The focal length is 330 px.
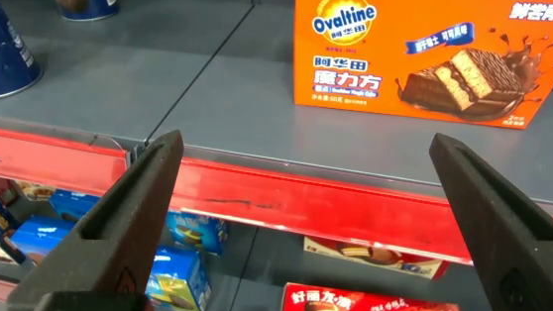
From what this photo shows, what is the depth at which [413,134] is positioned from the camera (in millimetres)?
245

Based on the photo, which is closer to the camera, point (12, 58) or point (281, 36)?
point (12, 58)

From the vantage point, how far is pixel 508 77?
223mm

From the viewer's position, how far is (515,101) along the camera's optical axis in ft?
0.768

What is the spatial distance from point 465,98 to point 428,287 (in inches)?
18.30

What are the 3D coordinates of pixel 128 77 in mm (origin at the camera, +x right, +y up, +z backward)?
(-139, 73, -306)

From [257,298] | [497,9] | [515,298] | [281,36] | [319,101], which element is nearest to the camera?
[515,298]

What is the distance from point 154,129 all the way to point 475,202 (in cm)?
22.1

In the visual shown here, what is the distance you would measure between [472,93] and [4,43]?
1.254 ft

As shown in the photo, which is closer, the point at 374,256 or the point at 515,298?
the point at 515,298

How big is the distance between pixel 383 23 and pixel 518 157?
136 millimetres

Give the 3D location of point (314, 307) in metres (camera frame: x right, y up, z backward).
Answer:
(0.054, -0.215, -0.459)

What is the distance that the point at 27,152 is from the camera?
260 millimetres

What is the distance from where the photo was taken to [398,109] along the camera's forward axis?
257 mm

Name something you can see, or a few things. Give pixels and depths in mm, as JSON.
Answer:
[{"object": "orange cardboard wafer box", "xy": [426, 44], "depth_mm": 216}]

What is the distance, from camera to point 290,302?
0.467m

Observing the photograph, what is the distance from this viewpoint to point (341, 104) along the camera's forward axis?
263 mm

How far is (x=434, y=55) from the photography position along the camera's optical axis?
0.221m
